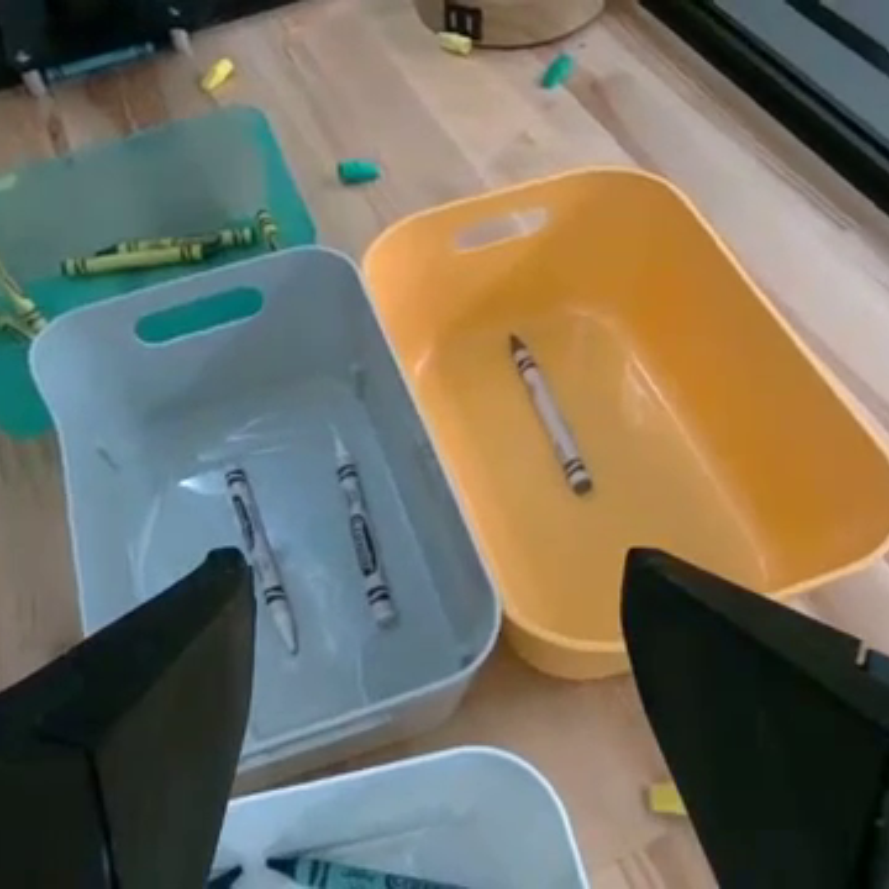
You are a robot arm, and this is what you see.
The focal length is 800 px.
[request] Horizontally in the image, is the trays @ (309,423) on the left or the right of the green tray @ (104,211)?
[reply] right
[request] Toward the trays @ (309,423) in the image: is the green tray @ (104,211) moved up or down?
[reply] down
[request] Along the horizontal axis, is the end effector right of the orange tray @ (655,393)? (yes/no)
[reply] no
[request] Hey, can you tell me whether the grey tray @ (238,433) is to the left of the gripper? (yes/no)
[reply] yes
